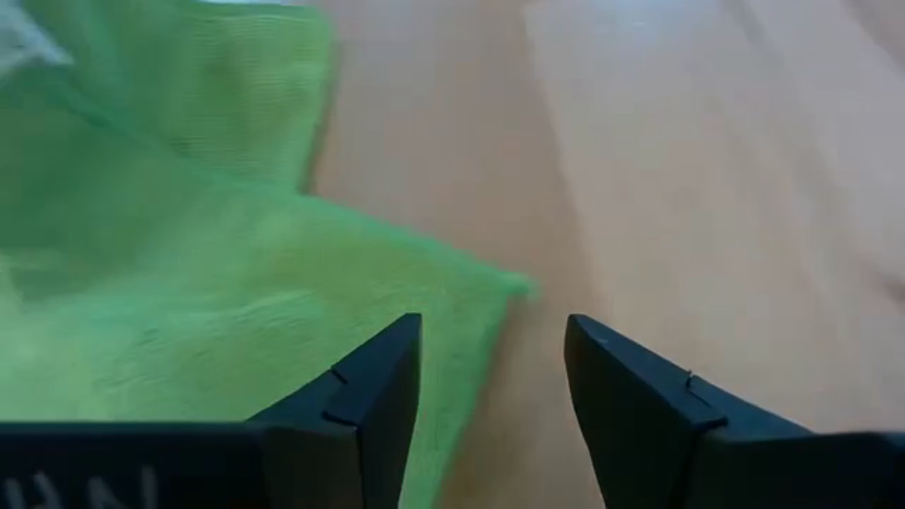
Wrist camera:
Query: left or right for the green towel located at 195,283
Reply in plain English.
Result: From the hand's current position, the green towel located at 195,283 is to the left.
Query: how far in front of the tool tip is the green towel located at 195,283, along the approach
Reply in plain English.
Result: The approach-axis offset between the TCP and the green towel located at 195,283 is 5.4 cm.
